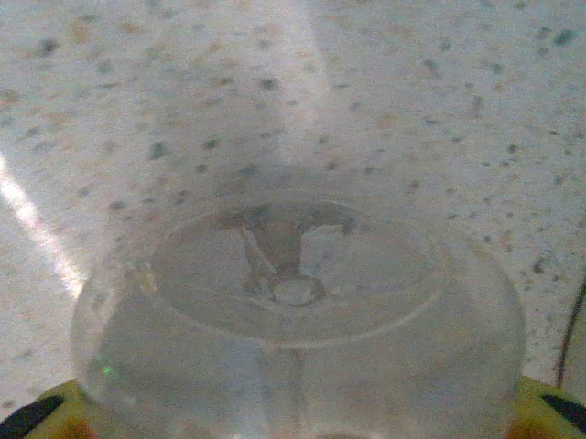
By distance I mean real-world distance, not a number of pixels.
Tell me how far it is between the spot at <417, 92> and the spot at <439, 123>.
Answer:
1.0 cm
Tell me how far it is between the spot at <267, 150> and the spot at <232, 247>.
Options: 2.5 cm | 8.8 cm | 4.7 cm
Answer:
2.5 cm
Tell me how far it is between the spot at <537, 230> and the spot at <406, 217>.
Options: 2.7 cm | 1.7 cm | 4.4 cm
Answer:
4.4 cm
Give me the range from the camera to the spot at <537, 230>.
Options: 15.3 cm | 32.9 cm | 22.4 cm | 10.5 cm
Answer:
10.5 cm
